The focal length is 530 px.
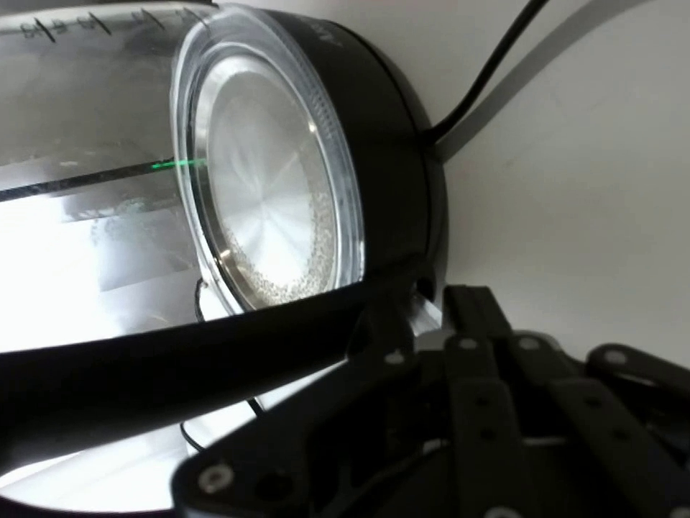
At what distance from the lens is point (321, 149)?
0.598 ft

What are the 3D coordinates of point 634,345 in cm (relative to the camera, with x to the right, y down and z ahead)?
(9.5, 2.8, 16.8)

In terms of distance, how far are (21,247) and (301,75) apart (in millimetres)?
714

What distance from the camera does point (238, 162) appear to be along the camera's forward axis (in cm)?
24.4

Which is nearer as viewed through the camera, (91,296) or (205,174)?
(205,174)

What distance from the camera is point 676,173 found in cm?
14.5

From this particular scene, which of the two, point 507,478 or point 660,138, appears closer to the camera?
point 507,478

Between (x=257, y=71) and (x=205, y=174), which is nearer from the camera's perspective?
(x=257, y=71)

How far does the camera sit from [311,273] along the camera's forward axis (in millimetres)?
219

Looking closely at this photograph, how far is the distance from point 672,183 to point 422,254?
8.6cm

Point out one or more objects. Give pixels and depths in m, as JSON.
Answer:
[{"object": "kettle", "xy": [271, 180], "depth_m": 0.227}]

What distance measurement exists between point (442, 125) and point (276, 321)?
3.85 inches

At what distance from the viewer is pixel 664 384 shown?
10.6 cm

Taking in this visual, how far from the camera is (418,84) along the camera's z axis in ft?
0.696

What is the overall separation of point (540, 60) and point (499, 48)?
0.016 meters

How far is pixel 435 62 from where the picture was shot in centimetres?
20.3

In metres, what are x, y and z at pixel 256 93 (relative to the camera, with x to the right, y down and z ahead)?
(-0.035, -0.067, 0.215)

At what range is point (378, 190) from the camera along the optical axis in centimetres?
17.9
